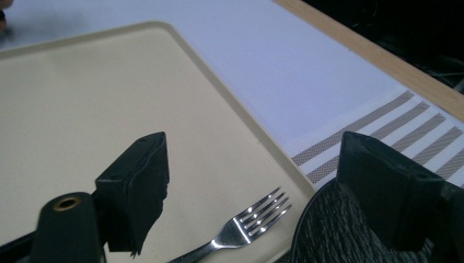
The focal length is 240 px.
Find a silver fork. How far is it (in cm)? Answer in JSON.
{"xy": [242, 230], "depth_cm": 19.6}
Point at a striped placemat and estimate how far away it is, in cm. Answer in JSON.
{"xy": [396, 117], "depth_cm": 29.3}
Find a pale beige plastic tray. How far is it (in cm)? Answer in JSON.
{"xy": [101, 89], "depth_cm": 28.4}
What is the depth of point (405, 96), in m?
0.32
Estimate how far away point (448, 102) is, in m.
0.34
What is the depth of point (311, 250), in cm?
17.5
